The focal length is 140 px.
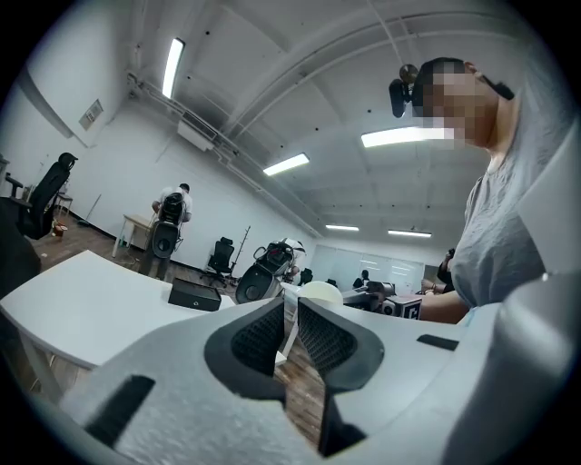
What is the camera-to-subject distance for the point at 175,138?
8.314 feet

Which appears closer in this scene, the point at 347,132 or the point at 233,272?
the point at 347,132

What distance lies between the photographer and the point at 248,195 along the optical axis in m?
4.237

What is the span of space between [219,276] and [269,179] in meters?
3.453

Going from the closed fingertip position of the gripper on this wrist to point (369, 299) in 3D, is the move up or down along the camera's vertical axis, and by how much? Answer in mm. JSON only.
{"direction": "down", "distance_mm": 96}

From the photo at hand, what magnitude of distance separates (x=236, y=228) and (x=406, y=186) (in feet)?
16.176

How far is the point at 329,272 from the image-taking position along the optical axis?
549.6 centimetres

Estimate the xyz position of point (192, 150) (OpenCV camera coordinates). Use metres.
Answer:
(-2.621, -2.185, 2.917)

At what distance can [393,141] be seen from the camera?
1309 millimetres

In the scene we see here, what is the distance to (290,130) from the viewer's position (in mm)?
2671

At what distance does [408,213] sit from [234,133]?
588.4cm

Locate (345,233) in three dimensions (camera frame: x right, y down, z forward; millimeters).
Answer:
(2423, 104, 5837)

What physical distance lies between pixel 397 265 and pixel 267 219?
16.472ft

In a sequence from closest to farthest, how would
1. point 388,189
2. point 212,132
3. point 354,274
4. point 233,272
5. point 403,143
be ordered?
point 403,143
point 212,132
point 388,189
point 233,272
point 354,274

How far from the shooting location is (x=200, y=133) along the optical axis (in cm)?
241.1

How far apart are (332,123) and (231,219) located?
3.557 m

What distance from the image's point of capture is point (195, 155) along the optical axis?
118.07 inches

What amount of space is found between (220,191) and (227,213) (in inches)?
27.21

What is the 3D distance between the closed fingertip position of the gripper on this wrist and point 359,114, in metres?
2.940

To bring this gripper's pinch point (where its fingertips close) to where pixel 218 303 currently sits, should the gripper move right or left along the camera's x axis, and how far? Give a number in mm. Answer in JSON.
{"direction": "left", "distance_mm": 370}

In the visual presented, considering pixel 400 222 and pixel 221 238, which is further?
pixel 400 222

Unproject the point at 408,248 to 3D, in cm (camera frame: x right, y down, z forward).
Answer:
(437.8, 62.6, 415.1)

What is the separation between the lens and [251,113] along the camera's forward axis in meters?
2.346

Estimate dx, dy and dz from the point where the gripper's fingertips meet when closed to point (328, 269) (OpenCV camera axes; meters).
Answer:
(1.581, 1.547, 5.486)

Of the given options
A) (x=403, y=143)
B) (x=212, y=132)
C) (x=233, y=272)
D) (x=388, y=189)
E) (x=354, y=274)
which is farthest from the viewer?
(x=354, y=274)

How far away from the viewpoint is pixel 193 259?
10.589ft
